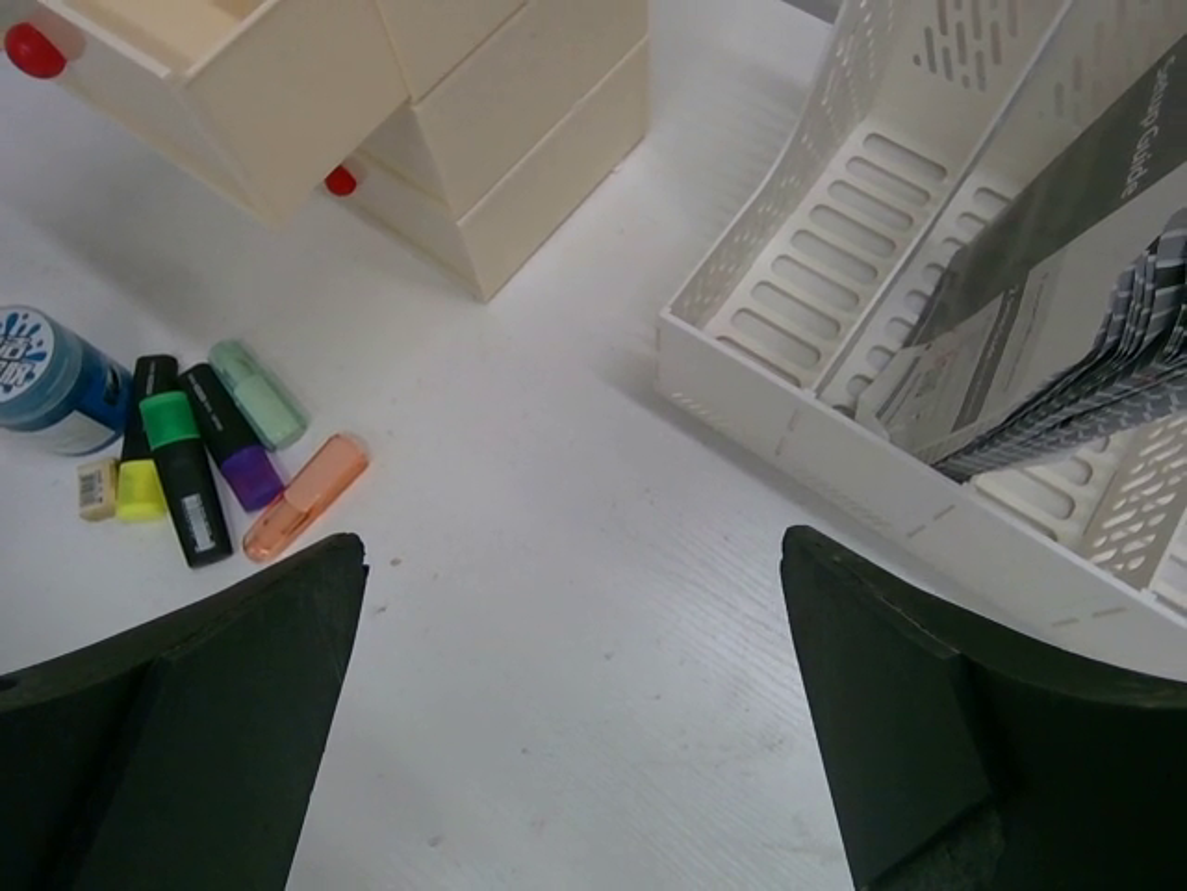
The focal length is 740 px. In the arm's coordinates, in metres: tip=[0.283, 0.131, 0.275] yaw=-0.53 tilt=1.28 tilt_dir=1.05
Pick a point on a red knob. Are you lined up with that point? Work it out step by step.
Red knob: pixel (47, 54)
Spot straight below the gripper: (607, 682)
Error right in the image ≈ -0.205 m
Error up in the image ≈ 0.210 m
Image right, in the arm's axes = (cos(yaw), sin(yaw)) = (cos(-0.53), sin(-0.53)) = (0.863, -0.506)
Image up, in the arm's axes = (-sin(yaw), cos(yaw)) = (0.506, 0.863)
Move = error right * image right + error up * image up = -0.205 * (0.863, -0.506) + 0.210 * (0.506, 0.863) = (-0.071, 0.285) m
Goal = tip + move = (0.283, 0.131) + (-0.071, 0.285) = (0.212, 0.416) m
Distance to move = sqrt((-0.071)^2 + 0.285^2) = 0.294 m
Lined up (within 0.02 m)? 0.294 >= 0.02, so no
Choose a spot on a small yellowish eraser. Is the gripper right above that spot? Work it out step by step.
Small yellowish eraser: pixel (97, 477)
Spot straight below the gripper: (607, 682)
Error right in the image ≈ -0.295 m
Error up in the image ≈ 0.116 m
Image right, in the arm's axes = (cos(yaw), sin(yaw)) = (cos(-0.53), sin(-0.53)) = (0.863, -0.506)
Image up, in the arm's axes = (-sin(yaw), cos(yaw)) = (0.506, 0.863)
Move = error right * image right + error up * image up = -0.295 * (0.863, -0.506) + 0.116 * (0.506, 0.863) = (-0.196, 0.249) m
Goal = tip + move = (0.283, 0.131) + (-0.196, 0.249) = (0.087, 0.380) m
Distance to move = sqrt((-0.196)^2 + 0.249^2) = 0.317 m
Lined up (within 0.02 m)? 0.317 >= 0.02, so no
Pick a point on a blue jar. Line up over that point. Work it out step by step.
Blue jar: pixel (63, 394)
Spot straight below the gripper: (607, 682)
Error right in the image ≈ -0.294 m
Error up in the image ≈ 0.148 m
Image right, in the arm's axes = (cos(yaw), sin(yaw)) = (cos(-0.53), sin(-0.53)) = (0.863, -0.506)
Image up, in the arm's axes = (-sin(yaw), cos(yaw)) = (0.506, 0.863)
Move = error right * image right + error up * image up = -0.294 * (0.863, -0.506) + 0.148 * (0.506, 0.863) = (-0.179, 0.276) m
Goal = tip + move = (0.283, 0.131) + (-0.179, 0.276) = (0.104, 0.407) m
Distance to move = sqrt((-0.179)^2 + 0.276^2) = 0.329 m
Lined up before the move (within 0.02 m)? 0.329 >= 0.02, so no
